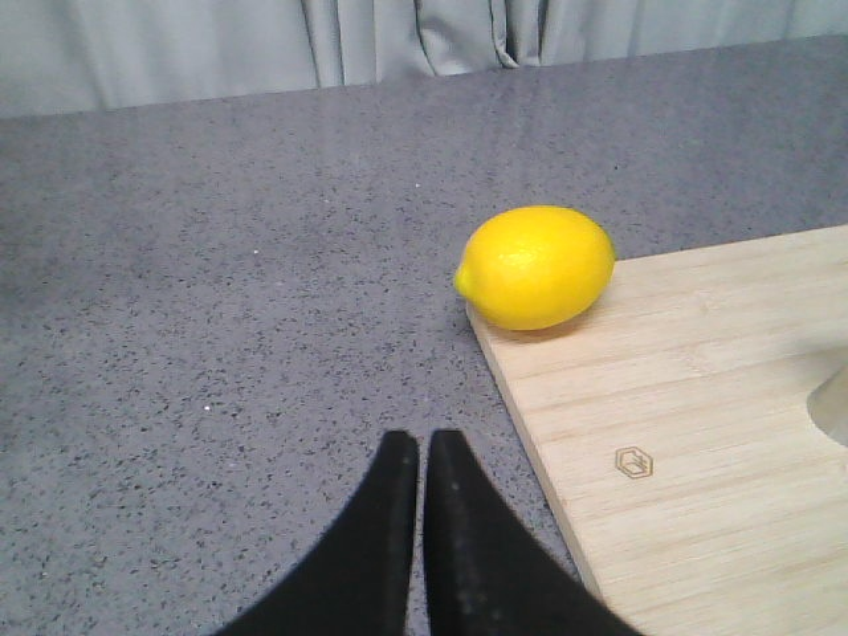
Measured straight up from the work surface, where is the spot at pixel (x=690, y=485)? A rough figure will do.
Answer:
It's 2cm up.
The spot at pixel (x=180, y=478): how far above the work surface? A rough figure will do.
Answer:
Its height is 0cm.
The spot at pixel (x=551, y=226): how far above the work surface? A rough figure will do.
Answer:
Its height is 8cm.
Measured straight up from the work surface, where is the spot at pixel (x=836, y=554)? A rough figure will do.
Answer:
It's 2cm up.
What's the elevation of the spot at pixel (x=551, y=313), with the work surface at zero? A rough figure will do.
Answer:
Its height is 5cm.
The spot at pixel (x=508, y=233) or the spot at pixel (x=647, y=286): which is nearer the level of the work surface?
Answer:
The spot at pixel (x=647, y=286) is lower.
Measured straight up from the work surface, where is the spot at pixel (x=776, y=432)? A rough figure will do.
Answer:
Its height is 2cm.
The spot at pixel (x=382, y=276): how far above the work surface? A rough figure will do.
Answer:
It's 0cm up.
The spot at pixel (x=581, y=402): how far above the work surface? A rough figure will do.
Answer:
It's 2cm up.
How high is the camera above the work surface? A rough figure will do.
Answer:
The camera is at 28cm.
